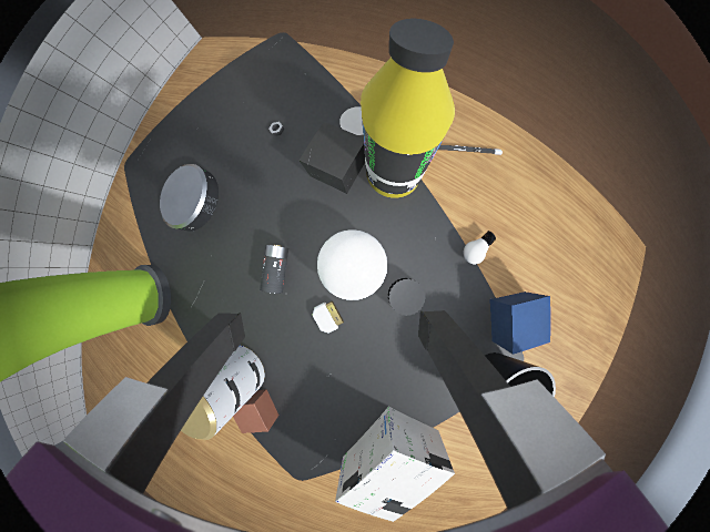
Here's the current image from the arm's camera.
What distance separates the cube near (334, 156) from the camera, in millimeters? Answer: 228
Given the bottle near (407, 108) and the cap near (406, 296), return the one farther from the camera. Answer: cap
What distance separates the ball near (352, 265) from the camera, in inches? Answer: 8.2
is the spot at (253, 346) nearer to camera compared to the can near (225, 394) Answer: No
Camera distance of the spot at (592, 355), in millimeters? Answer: 252
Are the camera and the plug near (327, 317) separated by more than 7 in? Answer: Yes
